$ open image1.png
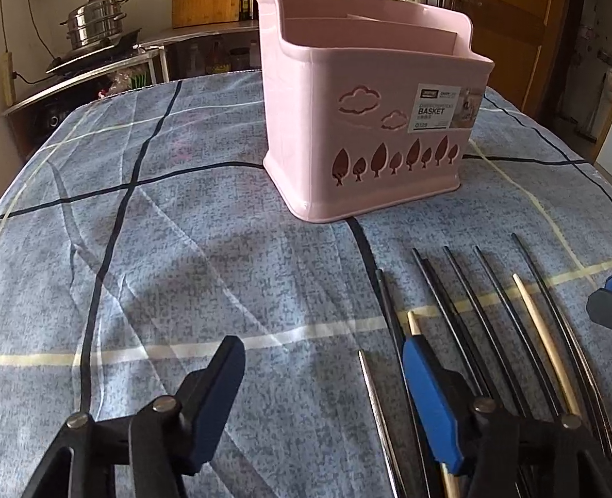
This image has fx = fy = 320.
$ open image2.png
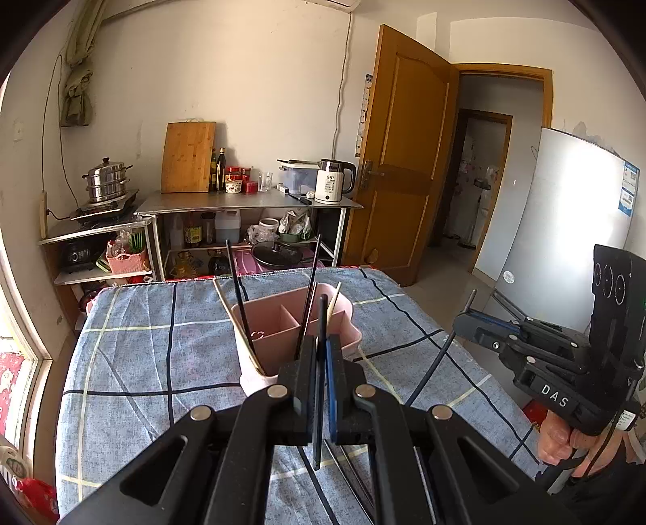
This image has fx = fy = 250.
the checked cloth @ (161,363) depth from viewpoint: 32 centimeters
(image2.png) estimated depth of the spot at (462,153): 265 centimeters
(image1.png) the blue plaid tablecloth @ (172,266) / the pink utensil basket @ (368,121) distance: 14 centimeters
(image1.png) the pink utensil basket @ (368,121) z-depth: 17 centimeters
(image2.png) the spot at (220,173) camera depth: 130 centimeters
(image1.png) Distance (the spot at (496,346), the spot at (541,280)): 7 centimeters
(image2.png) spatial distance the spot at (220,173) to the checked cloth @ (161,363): 129 centimeters
